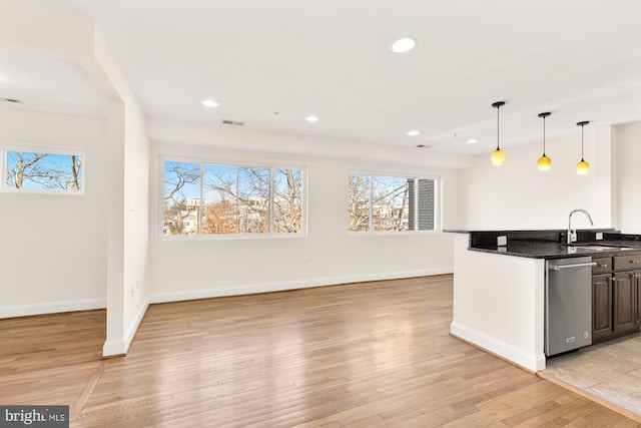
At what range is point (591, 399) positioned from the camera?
217 centimetres

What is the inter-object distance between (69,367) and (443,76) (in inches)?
171

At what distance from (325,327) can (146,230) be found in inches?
114

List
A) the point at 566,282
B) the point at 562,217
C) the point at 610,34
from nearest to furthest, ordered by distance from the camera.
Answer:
the point at 610,34, the point at 566,282, the point at 562,217

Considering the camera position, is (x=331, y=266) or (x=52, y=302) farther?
(x=331, y=266)

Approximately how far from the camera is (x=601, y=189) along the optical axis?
458 centimetres

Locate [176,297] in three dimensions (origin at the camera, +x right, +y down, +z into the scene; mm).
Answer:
(-2227, 1288, 4629)

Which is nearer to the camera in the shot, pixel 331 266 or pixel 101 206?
pixel 101 206

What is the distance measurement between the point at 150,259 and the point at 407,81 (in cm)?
426

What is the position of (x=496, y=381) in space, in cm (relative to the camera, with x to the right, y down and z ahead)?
(143, 136, 243)

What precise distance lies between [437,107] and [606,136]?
2.92 m

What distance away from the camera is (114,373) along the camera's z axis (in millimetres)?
2525

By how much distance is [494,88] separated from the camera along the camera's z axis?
10.4 ft

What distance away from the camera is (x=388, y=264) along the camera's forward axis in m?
6.24

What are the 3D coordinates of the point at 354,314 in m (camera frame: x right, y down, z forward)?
(0.46, 1.37, 4.08)

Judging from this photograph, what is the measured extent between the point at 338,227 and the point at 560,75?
3.87 meters

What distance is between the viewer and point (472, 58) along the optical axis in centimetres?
255

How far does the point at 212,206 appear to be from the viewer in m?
4.99

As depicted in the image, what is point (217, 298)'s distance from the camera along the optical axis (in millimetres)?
4824

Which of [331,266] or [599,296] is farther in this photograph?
[331,266]

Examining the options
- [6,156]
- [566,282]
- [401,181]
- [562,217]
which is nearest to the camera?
[566,282]

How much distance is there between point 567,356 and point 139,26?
4586 mm

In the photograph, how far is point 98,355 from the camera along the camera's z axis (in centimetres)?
285
